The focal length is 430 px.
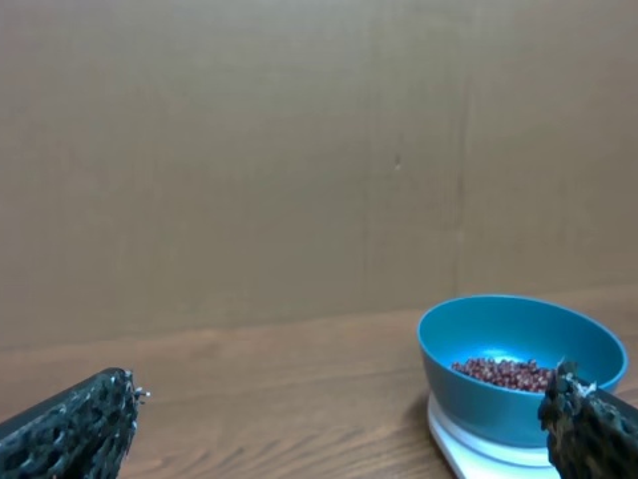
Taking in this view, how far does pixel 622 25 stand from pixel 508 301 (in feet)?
1.582

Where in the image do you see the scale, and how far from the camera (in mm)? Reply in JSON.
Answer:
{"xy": [475, 446], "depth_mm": 337}

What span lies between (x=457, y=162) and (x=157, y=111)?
1.360 feet

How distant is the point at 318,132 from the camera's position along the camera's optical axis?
585 mm

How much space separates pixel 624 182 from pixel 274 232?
56.8 centimetres

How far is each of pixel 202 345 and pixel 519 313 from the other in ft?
1.342

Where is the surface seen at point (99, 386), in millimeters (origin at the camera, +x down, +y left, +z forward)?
(29, 43, 87)

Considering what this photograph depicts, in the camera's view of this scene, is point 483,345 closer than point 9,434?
No

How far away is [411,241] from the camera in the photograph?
645mm

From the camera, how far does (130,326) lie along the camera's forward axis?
24.40 inches

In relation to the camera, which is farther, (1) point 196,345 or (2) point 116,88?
(1) point 196,345

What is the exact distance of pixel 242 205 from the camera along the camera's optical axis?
598 millimetres

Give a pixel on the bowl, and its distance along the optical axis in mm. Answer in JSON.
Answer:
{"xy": [523, 353], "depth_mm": 428}

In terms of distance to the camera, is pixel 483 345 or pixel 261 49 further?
pixel 261 49

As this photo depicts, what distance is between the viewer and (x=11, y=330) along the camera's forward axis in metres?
0.599

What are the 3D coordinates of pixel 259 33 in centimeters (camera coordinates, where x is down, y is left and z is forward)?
(-25.7, 7.3, 54.4)

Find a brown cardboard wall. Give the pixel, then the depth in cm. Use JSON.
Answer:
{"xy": [317, 159], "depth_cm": 59.5}

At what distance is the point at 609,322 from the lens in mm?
583

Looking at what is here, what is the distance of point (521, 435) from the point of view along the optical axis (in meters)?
0.309

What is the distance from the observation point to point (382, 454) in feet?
1.249
